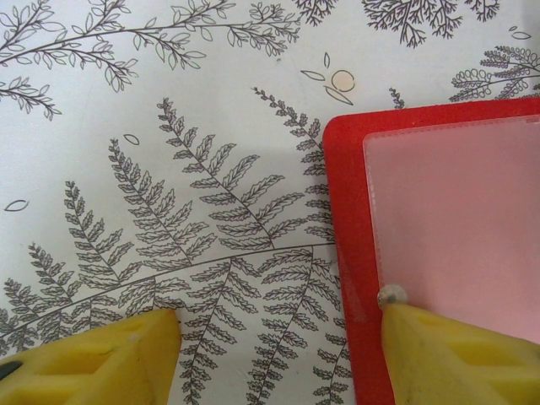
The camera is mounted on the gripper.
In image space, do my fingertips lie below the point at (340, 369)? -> no
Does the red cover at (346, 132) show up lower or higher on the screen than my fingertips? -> higher
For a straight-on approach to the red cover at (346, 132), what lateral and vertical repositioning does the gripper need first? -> right: 1.9 cm, up: 4.9 cm
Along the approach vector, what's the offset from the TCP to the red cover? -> 2.3 cm
